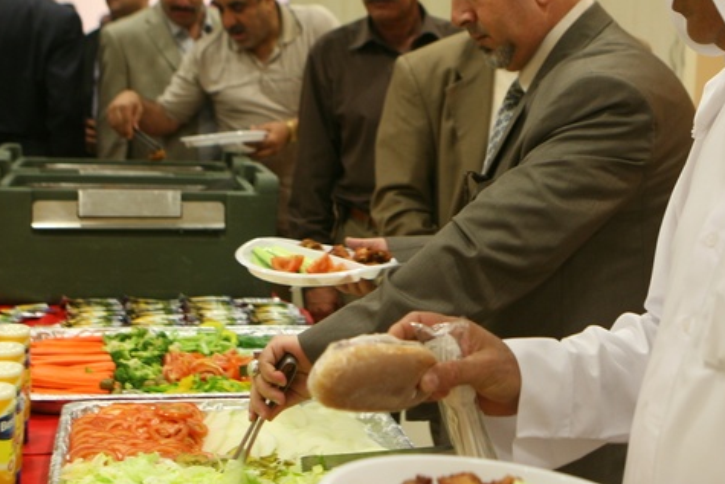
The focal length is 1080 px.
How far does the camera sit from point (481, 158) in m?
3.34

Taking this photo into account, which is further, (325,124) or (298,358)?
(325,124)

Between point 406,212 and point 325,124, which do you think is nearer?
point 406,212

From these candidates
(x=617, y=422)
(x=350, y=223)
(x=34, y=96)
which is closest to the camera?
(x=617, y=422)

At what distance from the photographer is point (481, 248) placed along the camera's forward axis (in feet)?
6.99

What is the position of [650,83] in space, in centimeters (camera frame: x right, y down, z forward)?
(60, -33, 222)

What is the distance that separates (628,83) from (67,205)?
176cm

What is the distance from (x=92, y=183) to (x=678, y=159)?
71.4 inches

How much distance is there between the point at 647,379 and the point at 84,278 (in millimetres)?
2225

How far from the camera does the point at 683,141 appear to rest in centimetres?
227

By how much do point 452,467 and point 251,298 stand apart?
2.29m

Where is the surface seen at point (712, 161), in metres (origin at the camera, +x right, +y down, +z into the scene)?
(0.48, -0.11, 1.44)

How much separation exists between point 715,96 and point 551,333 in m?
0.90

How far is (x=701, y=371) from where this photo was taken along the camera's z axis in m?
1.26

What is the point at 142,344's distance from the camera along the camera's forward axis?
276 cm

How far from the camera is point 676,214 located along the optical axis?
161cm

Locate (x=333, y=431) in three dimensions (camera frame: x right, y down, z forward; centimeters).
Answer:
(-6, 39, 223)

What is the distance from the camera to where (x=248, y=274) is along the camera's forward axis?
3423mm

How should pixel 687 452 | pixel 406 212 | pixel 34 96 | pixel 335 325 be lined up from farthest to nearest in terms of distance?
pixel 34 96
pixel 406 212
pixel 335 325
pixel 687 452

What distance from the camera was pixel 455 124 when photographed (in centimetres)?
338

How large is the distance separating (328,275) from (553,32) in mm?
777

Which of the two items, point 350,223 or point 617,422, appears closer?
point 617,422

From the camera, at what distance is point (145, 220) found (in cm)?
326
